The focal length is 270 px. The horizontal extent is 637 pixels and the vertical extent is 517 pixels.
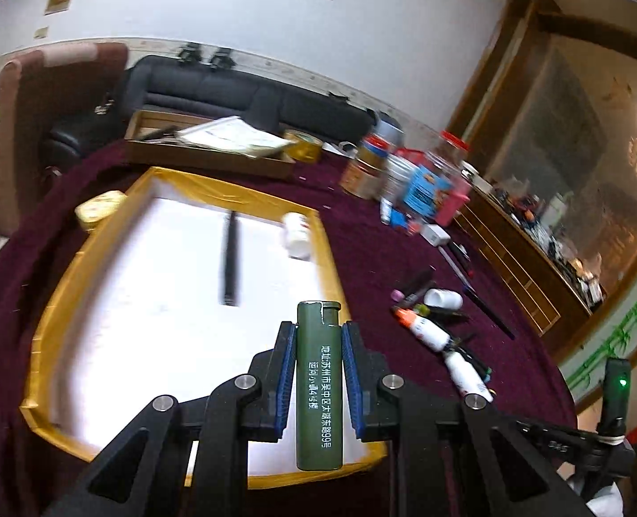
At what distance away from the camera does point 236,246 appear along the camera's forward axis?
0.977 feet

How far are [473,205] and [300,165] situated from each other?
1.098m

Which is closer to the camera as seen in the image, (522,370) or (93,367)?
(93,367)

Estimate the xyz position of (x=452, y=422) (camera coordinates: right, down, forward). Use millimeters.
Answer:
(38, 46, 61)

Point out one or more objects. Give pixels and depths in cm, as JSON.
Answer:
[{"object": "green lighter", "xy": [319, 385], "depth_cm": 10.5}]

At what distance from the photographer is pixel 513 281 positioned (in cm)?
98.1

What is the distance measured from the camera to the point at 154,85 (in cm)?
109.9

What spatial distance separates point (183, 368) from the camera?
0.175m

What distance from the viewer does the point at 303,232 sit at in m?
0.334

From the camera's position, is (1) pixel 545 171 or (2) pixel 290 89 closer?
(1) pixel 545 171

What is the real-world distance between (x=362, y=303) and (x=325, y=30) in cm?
176.8

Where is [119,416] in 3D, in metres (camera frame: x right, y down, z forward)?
(-0.131, 0.104, 0.123)

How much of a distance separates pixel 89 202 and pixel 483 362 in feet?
1.841

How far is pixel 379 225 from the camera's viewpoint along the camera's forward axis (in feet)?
1.734

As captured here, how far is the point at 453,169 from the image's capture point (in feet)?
1.860

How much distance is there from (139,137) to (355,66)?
1.592 meters

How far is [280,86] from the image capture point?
4.492 feet

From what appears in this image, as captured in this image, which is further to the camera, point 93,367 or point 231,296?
point 231,296
